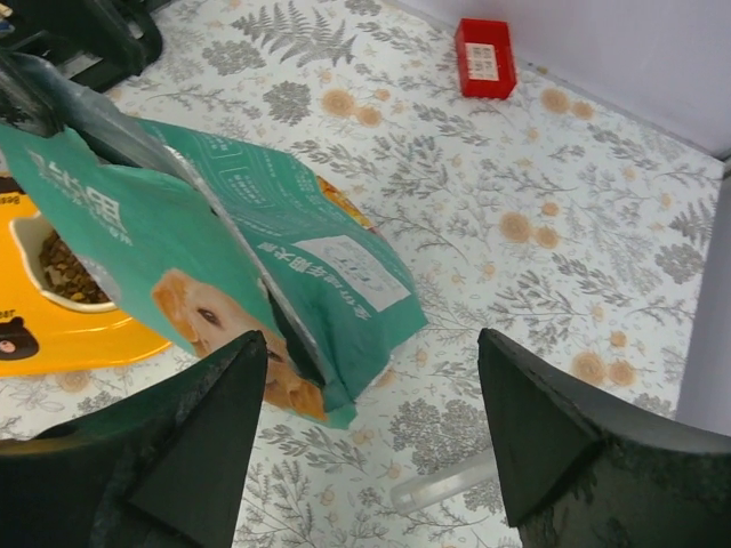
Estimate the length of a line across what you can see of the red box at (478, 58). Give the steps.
Physical size ≈ 7.4 cm
Edge pixels: (458, 58), (513, 58)
Size in the image = 513 - 458 = 55 px
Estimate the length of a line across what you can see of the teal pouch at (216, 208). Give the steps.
Physical size ≈ 12.9 cm
Edge pixels: (144, 322), (256, 146)
Size in the image = sqrt((256 - 144)^2 + (322 - 146)^2) = 209 px
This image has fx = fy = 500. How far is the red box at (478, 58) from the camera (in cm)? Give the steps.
Depth = focal length * physical size / size in the image = 500 * 7.4 / 55 = 67.3 cm
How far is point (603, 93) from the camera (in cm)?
67.4
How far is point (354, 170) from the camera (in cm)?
58.1
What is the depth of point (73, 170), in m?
0.214
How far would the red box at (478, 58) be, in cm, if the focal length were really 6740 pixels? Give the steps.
Depth = focal length * physical size / size in the image = 6740 * 7.4 / 55 = 906.8 cm
